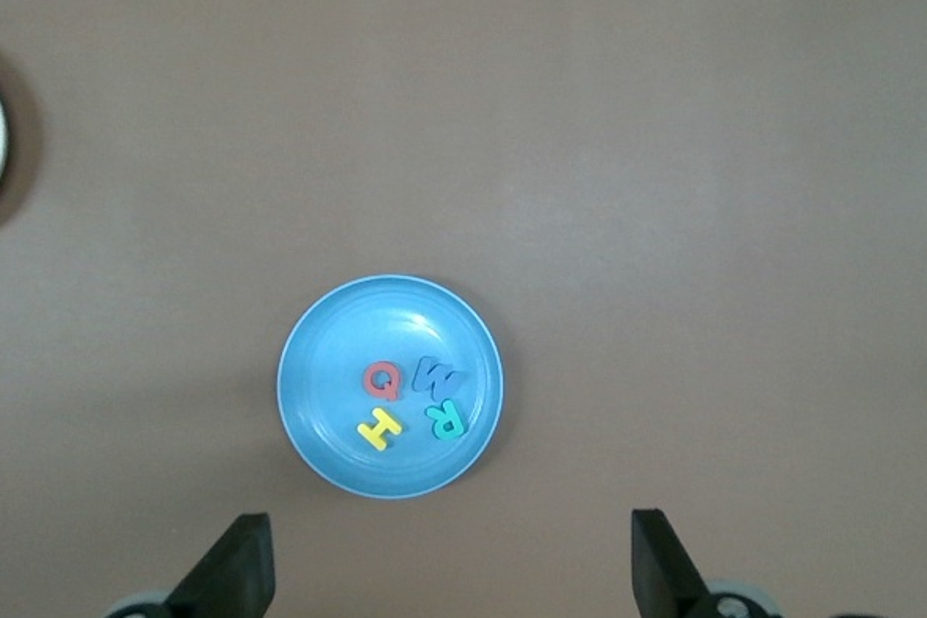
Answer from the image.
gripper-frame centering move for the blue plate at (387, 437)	left by 3.2 inches; down by 4.4 inches
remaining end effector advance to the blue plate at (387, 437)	14.9 inches
